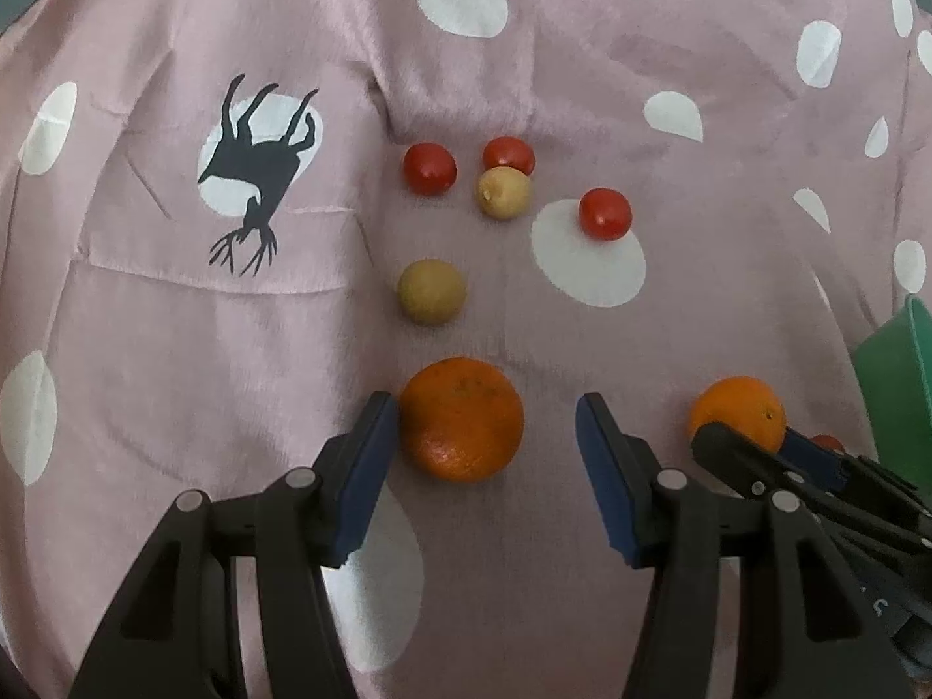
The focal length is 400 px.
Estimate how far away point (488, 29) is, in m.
0.21
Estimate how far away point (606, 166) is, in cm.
23.6
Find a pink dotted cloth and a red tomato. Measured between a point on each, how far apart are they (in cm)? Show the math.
Pink dotted cloth: at (715, 55), depth: about 24.6 cm
Red tomato: at (606, 216), depth: about 20.0 cm
Gap across the image: about 20.0 cm
Depth gap = 24.6 - 20.0 = 4.6 cm
Straight-line distance = sqrt(gap across the image^2 + depth gap^2) = sqrt(20.0^2 + 4.6^2) = 20.5 cm
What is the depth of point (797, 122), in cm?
28.4
